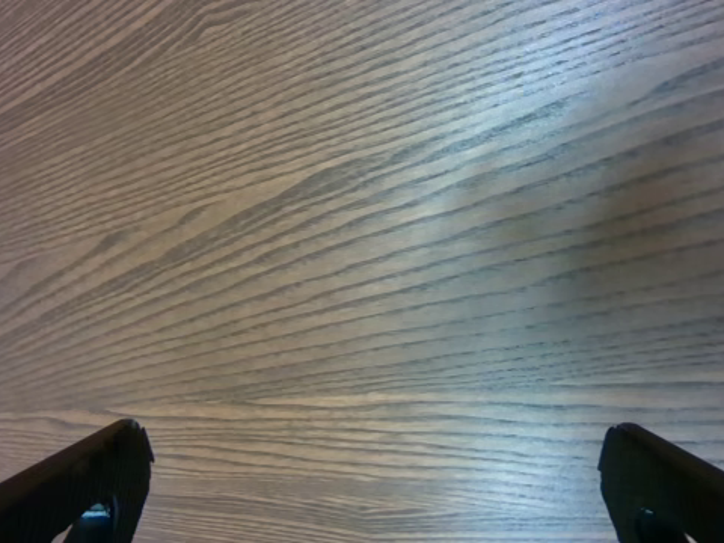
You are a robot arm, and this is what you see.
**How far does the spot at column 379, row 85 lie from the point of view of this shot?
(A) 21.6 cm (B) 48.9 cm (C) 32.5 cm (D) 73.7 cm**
(A) 21.6 cm

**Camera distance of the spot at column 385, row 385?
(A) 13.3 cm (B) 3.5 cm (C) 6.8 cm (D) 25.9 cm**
(D) 25.9 cm

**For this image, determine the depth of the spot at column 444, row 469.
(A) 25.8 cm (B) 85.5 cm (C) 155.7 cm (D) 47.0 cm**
(A) 25.8 cm

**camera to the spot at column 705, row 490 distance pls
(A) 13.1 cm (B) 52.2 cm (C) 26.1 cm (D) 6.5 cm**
(D) 6.5 cm

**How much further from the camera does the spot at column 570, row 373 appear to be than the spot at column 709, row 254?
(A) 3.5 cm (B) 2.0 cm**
(A) 3.5 cm

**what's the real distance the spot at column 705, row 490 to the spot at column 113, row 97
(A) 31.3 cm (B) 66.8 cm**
(A) 31.3 cm

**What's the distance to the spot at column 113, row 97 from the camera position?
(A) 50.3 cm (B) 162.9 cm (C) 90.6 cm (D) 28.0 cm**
(D) 28.0 cm

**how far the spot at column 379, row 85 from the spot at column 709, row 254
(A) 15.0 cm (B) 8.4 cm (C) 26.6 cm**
(A) 15.0 cm

